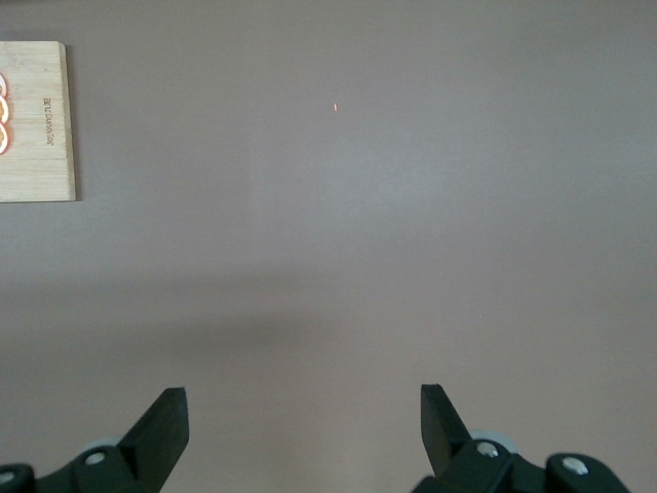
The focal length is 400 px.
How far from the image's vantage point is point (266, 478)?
679 millimetres

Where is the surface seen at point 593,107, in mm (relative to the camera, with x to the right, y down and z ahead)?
(425, -228, 636)

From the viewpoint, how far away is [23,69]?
1.986ft

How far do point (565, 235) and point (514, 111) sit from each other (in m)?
0.220

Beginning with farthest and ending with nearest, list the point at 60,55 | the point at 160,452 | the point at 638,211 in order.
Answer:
the point at 638,211 > the point at 60,55 > the point at 160,452

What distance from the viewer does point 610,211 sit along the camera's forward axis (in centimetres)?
65.1

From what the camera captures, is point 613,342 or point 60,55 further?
point 613,342

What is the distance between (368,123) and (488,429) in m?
0.555

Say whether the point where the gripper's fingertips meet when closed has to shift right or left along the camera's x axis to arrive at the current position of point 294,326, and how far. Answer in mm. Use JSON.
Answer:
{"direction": "left", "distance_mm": 50}

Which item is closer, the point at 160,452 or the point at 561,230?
the point at 160,452

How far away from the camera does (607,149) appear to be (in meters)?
0.642

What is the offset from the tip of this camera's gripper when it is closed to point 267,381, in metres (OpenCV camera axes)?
(-0.096, 0.164, 0.502)

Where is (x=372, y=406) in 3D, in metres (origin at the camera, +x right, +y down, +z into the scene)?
(0.070, 0.268, 0.671)

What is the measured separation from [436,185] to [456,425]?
56.3 centimetres

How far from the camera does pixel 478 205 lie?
64.7 centimetres

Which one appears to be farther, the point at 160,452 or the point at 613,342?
the point at 613,342

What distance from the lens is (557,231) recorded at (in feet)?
2.140

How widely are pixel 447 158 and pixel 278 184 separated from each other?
27.4 centimetres

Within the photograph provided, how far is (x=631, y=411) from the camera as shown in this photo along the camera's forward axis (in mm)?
679

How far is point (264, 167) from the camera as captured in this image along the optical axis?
637mm

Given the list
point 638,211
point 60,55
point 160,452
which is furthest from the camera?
point 638,211

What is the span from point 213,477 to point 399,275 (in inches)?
18.53

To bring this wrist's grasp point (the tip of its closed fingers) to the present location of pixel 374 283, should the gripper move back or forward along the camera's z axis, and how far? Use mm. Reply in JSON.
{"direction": "forward", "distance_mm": 491}

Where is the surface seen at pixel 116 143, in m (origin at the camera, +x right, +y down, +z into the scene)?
(-0.343, -0.167, 0.630)

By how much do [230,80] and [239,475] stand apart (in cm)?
65.7

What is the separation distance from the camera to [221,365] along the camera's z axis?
0.662m

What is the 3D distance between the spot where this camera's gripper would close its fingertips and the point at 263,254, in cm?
49.7
